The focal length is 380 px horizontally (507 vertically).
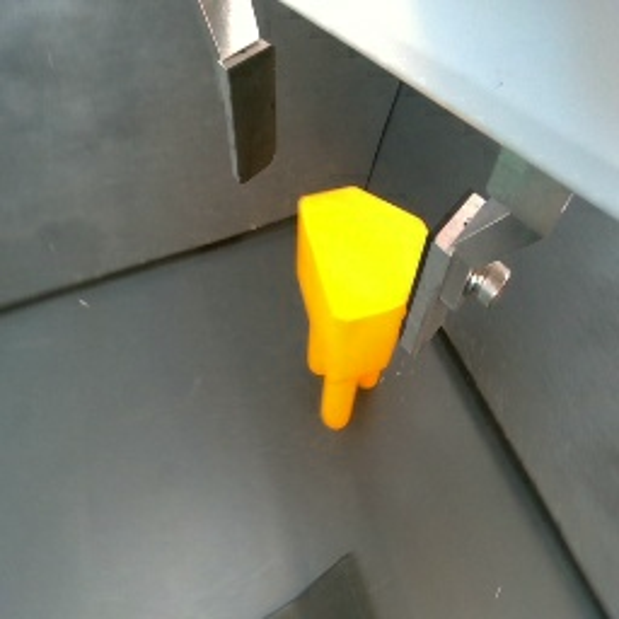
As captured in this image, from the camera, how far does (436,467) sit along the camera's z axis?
235 millimetres

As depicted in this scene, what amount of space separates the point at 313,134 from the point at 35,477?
0.270 m

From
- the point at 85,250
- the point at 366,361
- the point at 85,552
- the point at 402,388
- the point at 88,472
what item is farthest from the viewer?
the point at 85,250

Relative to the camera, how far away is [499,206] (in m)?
0.095

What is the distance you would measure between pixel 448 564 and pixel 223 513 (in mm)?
129

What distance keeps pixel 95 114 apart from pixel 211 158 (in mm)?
85

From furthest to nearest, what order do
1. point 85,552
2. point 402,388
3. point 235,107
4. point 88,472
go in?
1. point 402,388
2. point 88,472
3. point 85,552
4. point 235,107

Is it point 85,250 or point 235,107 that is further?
point 85,250

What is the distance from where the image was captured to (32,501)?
21.8 centimetres

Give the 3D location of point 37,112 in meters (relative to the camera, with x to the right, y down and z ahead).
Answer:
(-0.187, -0.106, 0.264)

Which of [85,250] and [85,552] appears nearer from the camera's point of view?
[85,552]

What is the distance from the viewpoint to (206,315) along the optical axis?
0.284 meters

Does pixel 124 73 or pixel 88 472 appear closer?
pixel 88 472

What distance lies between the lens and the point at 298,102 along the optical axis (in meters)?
0.313

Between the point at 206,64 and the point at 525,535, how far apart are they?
324mm

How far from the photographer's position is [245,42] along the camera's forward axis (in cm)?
13.4

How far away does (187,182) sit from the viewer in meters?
0.297

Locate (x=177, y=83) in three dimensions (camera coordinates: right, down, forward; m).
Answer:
(-0.095, -0.131, 0.286)

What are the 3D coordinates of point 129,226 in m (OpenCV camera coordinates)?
(-0.133, -0.050, 0.290)

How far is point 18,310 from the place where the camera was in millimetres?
280

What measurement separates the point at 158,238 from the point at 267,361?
0.117m

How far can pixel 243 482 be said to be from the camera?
22.7cm

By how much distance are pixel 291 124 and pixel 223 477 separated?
213 mm
